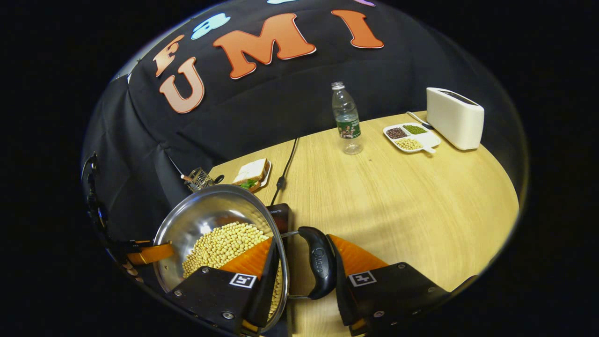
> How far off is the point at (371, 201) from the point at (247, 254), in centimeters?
~25.4 centimeters
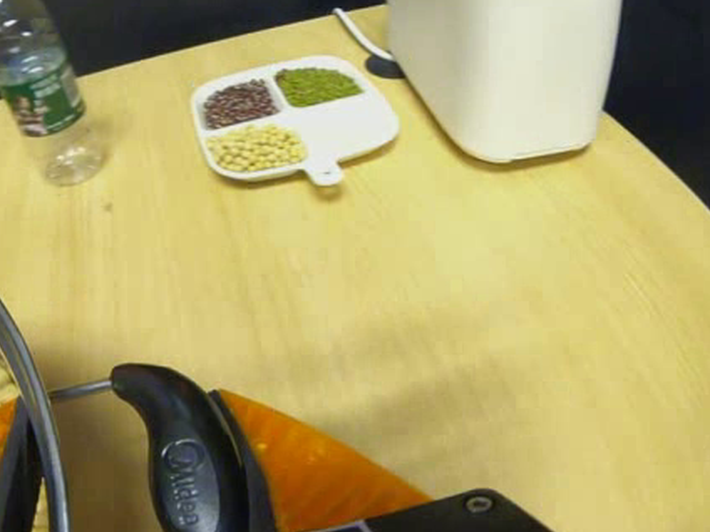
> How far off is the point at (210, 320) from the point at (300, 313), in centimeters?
~5.3 centimeters
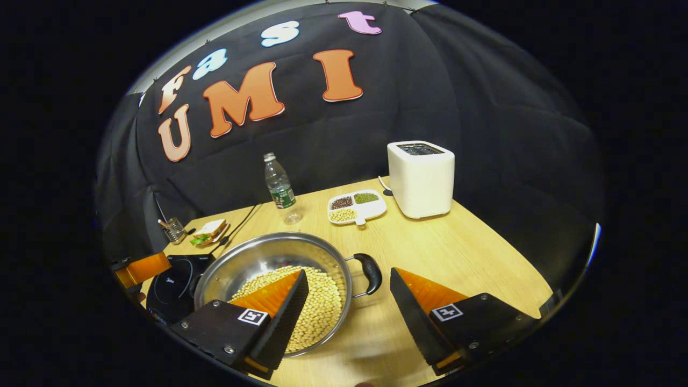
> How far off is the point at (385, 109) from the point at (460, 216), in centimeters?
~52.2 centimeters
